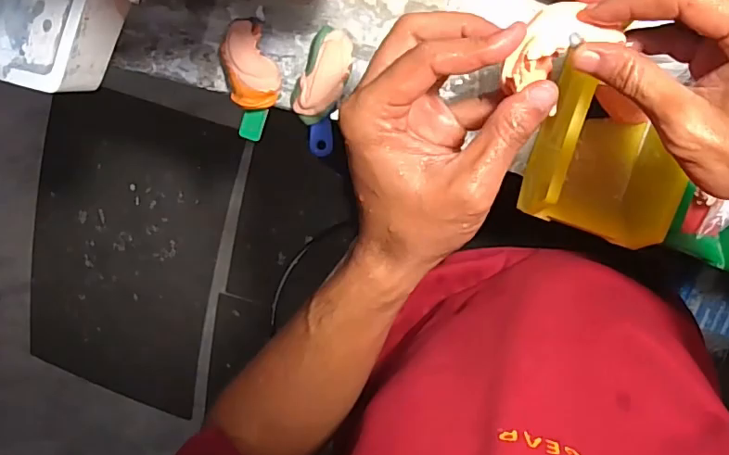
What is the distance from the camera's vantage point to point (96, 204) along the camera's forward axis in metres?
1.40

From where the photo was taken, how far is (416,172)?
25.9 cm

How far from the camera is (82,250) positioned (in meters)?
1.43

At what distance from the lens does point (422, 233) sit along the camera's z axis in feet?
0.88

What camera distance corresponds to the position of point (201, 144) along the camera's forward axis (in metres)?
1.35

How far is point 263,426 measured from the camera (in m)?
0.34

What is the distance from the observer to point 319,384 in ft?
1.10

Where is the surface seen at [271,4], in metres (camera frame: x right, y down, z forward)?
(-0.081, -0.179, 0.436)

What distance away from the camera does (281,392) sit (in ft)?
1.09

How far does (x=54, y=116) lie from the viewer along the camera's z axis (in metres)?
1.32

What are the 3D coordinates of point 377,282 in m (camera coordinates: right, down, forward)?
(0.006, 0.028, 0.294)
